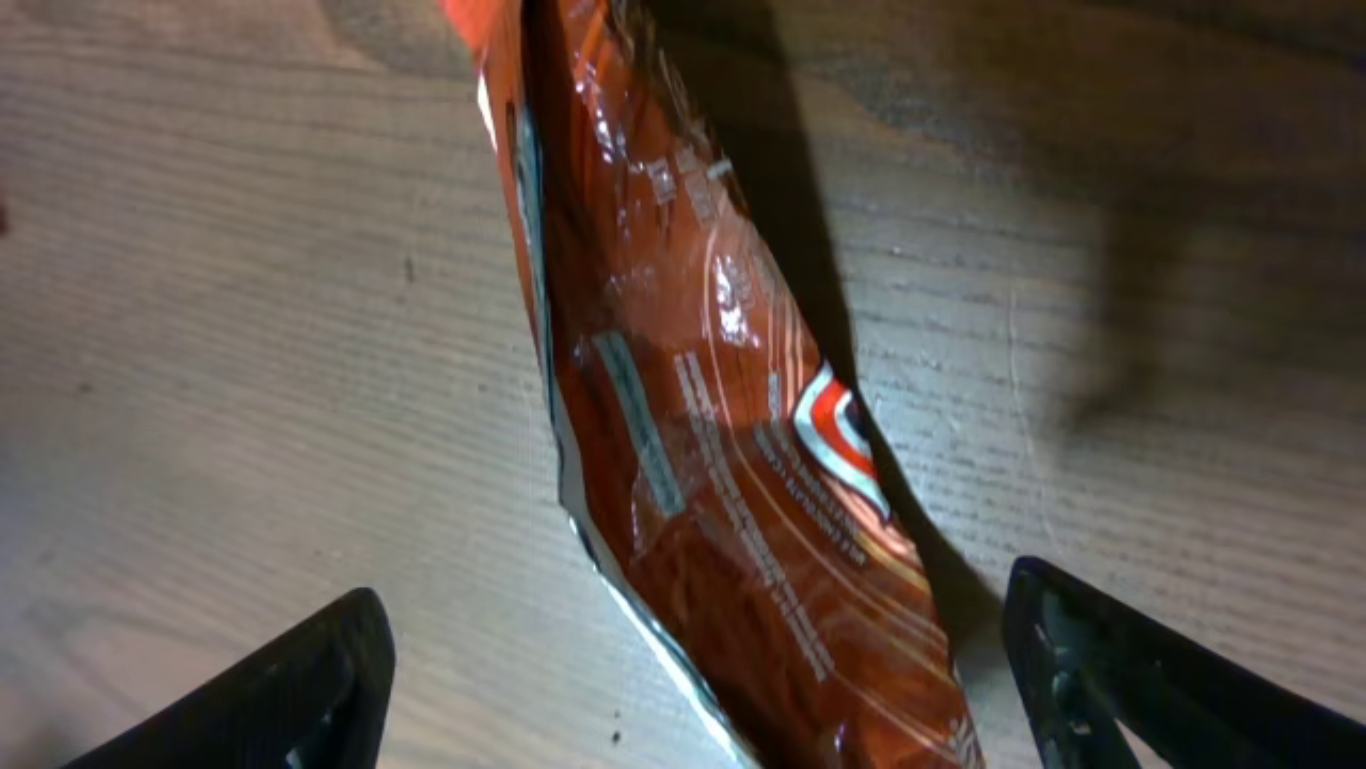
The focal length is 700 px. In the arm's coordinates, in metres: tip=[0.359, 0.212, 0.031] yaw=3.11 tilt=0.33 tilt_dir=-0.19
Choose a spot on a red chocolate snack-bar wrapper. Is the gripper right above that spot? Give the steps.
Red chocolate snack-bar wrapper: at (752, 547)
Spot straight below the gripper: (708, 570)
Offset right in the picture ≈ 0.006 m
Offset up in the picture ≈ 0.001 m
Picture right, in the arm's axes = (cos(yaw), sin(yaw)) = (cos(3.11), sin(3.11)) = (-1.000, 0.032)
Picture up, in the arm's axes = (-sin(yaw), cos(yaw)) = (-0.032, -1.000)
Move = offset right × picture right + offset up × picture up = 0.006 × (-1.000, 0.032) + 0.001 × (-0.032, -1.000) = (-0.006, -0.001) m
New position = tip + move = (0.359, 0.212) + (-0.006, -0.001) = (0.353, 0.211) m
Length of the move = √((-0.006)² + (-0.001)²) = 0.006 m
Lined up (within 0.02 m)? 0.006 < 0.02, so yes
